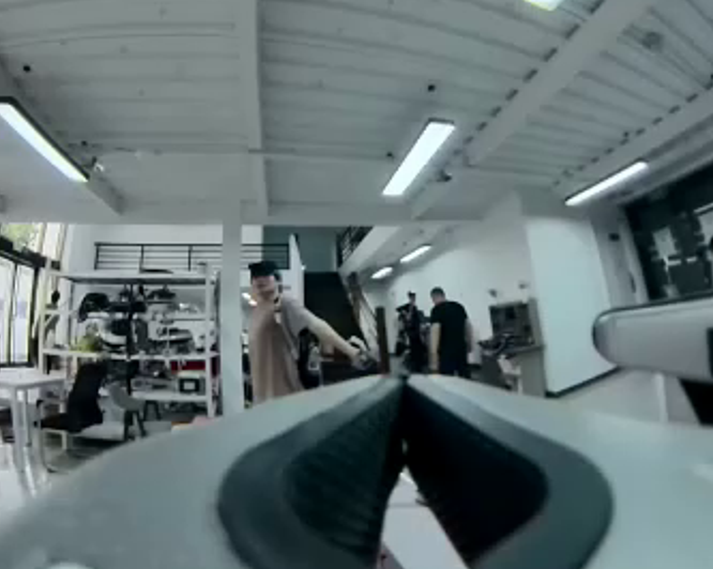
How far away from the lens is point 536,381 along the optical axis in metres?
3.518

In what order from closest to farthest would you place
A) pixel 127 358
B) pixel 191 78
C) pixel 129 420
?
pixel 191 78
pixel 129 420
pixel 127 358

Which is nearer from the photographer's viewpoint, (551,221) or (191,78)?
(191,78)

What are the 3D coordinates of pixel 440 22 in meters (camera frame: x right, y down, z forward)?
(0.460, -1.487, 1.422)

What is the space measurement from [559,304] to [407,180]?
2.599 m

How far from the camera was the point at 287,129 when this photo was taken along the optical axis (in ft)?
8.039

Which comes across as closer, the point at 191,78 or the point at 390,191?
the point at 191,78

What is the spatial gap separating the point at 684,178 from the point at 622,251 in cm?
146.3

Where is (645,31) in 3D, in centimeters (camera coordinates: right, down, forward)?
(194.0, -162.0, 123.2)

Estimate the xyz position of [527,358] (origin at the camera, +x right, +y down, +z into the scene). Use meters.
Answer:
(1.986, 0.932, 3.542)

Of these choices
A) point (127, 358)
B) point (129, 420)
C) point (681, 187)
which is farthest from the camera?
point (681, 187)

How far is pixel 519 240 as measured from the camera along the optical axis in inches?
149.98

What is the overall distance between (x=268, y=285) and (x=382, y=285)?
4212mm

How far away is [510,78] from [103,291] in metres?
4.488

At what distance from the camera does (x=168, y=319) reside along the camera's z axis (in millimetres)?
3114

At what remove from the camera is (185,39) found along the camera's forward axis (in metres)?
1.438

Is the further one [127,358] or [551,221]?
[551,221]

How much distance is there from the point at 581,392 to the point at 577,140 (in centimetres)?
292.2

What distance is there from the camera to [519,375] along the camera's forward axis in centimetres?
349.3

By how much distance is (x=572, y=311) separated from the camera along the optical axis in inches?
144.19

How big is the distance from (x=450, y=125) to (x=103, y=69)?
233.3 centimetres

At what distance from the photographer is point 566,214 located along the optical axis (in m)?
3.888

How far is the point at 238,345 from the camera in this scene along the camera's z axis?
365.6cm
